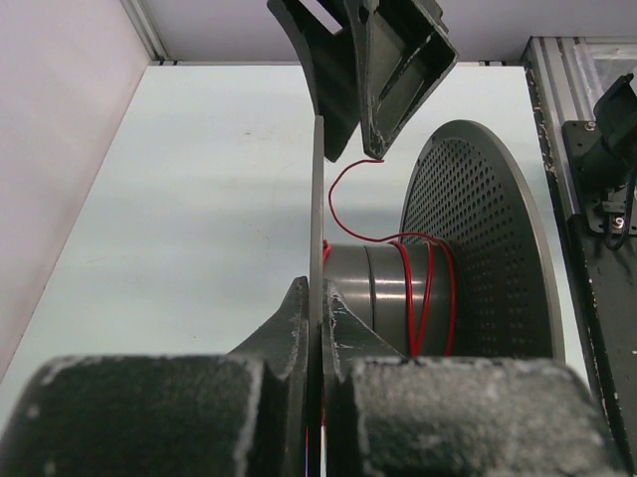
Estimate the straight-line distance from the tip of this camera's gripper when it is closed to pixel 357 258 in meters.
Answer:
0.05

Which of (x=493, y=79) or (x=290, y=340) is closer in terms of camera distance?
(x=290, y=340)

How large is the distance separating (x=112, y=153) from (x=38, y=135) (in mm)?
129

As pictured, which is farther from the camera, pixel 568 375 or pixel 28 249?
pixel 28 249

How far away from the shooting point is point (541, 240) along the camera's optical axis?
127 mm

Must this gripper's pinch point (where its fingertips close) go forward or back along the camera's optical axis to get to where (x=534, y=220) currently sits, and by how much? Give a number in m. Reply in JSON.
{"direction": "back", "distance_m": 0.019}

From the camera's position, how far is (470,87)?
2.184ft

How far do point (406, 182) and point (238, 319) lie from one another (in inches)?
12.27

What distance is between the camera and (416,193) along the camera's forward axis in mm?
240

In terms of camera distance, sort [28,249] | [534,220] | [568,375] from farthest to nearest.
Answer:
[28,249], [534,220], [568,375]

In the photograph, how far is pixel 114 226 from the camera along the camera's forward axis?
588 mm

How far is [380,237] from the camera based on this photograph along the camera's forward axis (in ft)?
1.77

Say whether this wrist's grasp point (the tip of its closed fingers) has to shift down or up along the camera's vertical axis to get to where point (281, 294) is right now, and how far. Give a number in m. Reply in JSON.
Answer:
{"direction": "down", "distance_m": 0.052}

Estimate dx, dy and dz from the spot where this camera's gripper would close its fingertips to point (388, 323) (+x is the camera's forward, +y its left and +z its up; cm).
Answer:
(2.7, -3.2, -2.0)

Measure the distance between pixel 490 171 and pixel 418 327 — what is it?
0.245ft

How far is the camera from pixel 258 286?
52.1cm

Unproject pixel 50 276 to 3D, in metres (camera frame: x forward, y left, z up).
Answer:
(0.558, 0.394, -0.051)

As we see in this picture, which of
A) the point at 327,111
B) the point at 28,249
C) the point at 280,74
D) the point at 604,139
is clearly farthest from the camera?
the point at 280,74

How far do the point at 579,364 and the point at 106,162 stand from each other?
0.75 metres

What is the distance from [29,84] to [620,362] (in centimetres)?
82.2

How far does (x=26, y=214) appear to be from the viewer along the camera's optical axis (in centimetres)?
52.5

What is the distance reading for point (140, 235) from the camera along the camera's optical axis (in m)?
0.58

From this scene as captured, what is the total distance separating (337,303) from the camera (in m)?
0.12

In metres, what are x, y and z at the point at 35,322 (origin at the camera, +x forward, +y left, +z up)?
(0.524, 0.390, -0.110)

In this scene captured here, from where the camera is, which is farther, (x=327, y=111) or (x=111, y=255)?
(x=111, y=255)

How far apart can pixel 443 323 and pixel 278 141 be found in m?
0.52

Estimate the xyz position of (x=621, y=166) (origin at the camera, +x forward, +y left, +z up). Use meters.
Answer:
(0.493, -0.384, 0.097)
